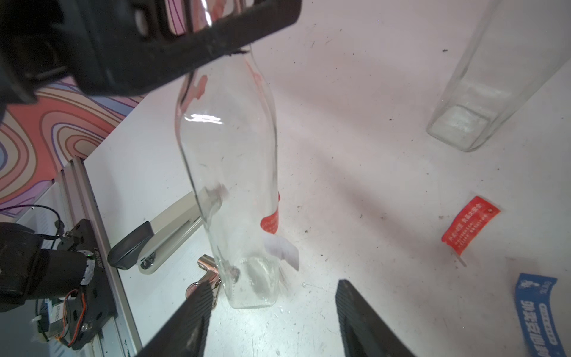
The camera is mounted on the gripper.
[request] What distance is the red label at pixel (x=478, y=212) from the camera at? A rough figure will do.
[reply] 20 cm
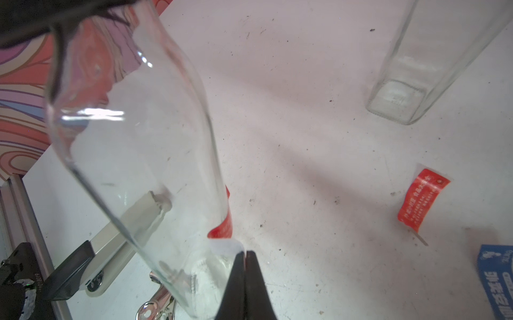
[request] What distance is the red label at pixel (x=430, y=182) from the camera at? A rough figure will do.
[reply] 17 cm
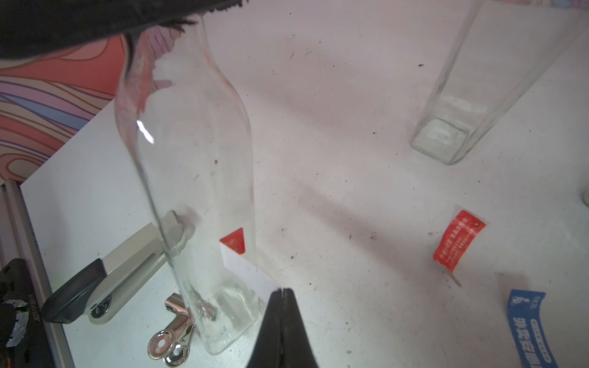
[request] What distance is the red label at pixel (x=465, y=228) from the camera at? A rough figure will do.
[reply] 20 cm
